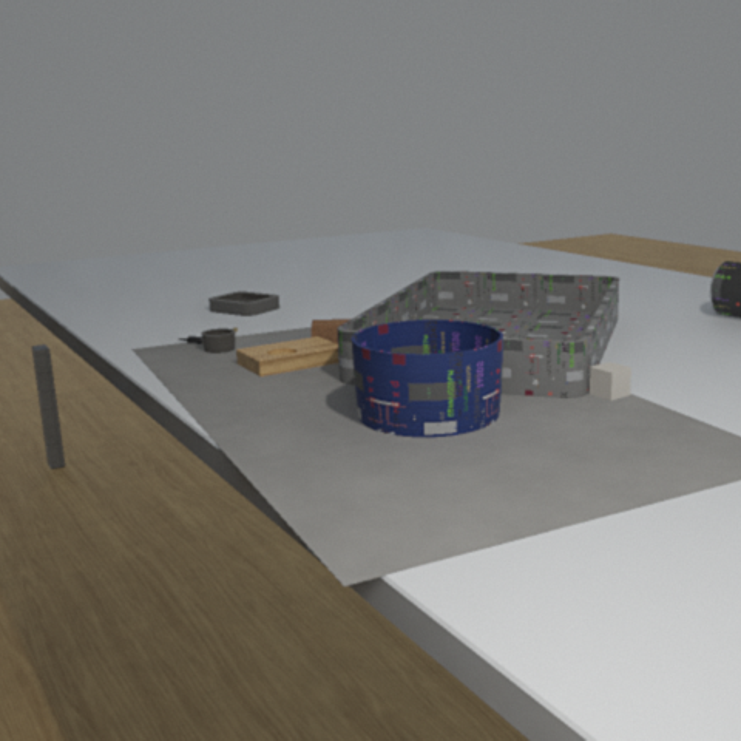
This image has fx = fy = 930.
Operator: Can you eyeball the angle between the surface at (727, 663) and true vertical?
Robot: 90°
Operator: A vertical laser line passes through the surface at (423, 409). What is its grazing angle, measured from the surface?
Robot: 3°
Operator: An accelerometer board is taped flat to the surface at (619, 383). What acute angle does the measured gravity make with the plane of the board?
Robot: 0°
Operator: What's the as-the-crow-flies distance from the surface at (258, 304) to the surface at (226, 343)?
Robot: 8.6 in
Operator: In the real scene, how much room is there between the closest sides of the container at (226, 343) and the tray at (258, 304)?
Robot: 6.7 in
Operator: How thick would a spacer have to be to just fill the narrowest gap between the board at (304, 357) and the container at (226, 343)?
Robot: 2.3 in
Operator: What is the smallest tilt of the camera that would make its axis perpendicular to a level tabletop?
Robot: 75°
